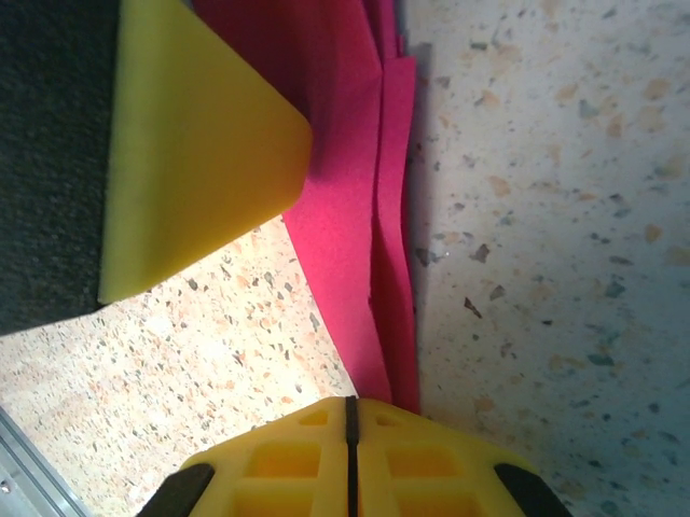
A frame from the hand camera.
What is the Euclidean distance from the gripper fingertips to the paper near column 327, row 54 (m)? Answer in a sentence.

The straight-line distance between the gripper tips and the paper near column 327, row 54 is 0.074 meters.

